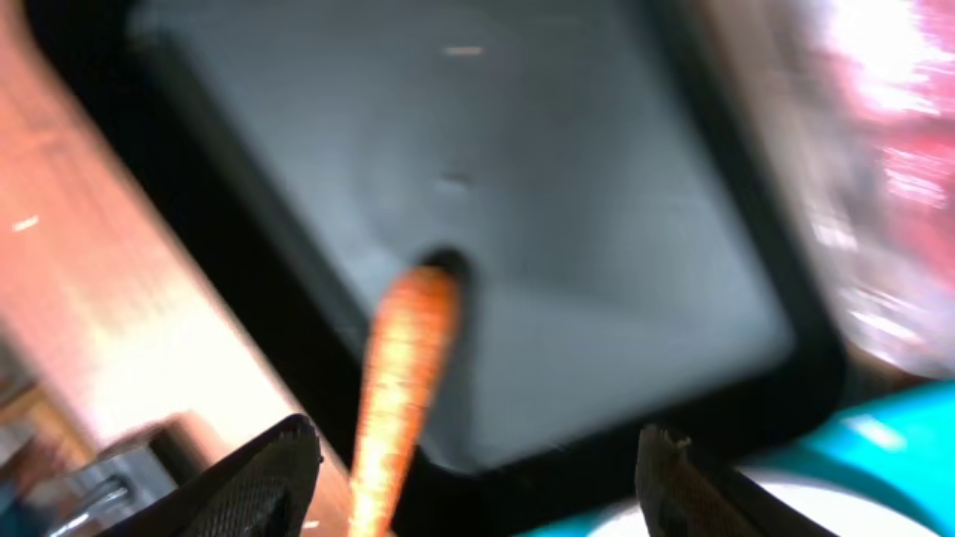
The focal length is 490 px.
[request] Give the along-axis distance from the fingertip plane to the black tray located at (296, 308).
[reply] Something like 123 millimetres.
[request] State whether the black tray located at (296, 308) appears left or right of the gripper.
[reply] Easy: left.
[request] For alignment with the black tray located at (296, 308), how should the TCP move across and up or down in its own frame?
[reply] It's 85 millimetres left and 43 millimetres down in the gripper's frame.
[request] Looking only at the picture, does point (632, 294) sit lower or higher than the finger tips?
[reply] In the picture, point (632, 294) appears higher than the finger tips.
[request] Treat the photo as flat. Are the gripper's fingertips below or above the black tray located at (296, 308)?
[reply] In the photo, the gripper's fingertips are below the black tray located at (296, 308).
